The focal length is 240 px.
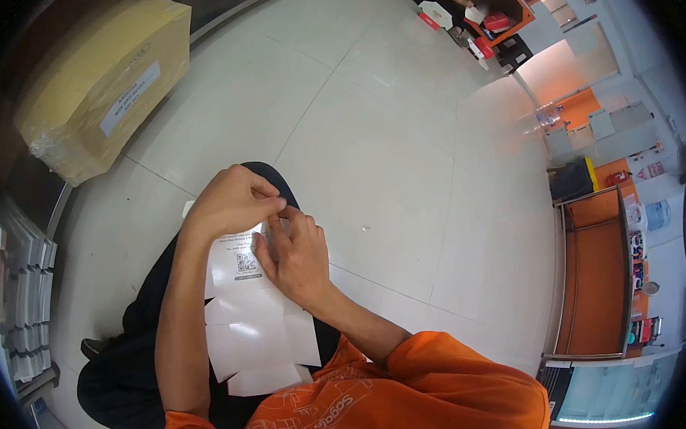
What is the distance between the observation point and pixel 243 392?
0.930 ft

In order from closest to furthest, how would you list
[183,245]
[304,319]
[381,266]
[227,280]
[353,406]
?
[183,245] → [353,406] → [227,280] → [304,319] → [381,266]

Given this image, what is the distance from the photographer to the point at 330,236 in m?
0.59

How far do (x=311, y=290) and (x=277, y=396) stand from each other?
197 millimetres

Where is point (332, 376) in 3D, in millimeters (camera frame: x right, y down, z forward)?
(-15, 260, 324)

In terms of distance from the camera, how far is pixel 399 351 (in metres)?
0.31

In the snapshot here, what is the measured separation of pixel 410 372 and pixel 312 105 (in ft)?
2.27

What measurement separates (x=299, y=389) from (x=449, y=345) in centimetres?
24.1

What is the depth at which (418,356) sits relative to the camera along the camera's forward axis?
0.28 meters

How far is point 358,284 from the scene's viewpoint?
0.60m

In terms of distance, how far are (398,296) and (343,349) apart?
11.65 inches

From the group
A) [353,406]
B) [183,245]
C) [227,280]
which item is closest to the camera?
[183,245]

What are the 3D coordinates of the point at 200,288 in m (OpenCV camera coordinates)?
(-0.148, 0.077, 0.209)

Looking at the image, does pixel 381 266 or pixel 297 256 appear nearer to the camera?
pixel 297 256

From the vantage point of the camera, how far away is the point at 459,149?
3.110 ft

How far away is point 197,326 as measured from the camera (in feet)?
0.66

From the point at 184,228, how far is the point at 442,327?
2.636 feet

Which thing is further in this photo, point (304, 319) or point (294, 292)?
point (304, 319)

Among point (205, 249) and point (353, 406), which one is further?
point (353, 406)

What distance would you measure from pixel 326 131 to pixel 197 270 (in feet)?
1.82

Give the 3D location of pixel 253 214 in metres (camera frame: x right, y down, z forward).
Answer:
(-0.100, 0.000, 0.255)

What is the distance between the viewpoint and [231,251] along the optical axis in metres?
0.31

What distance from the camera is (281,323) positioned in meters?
0.34
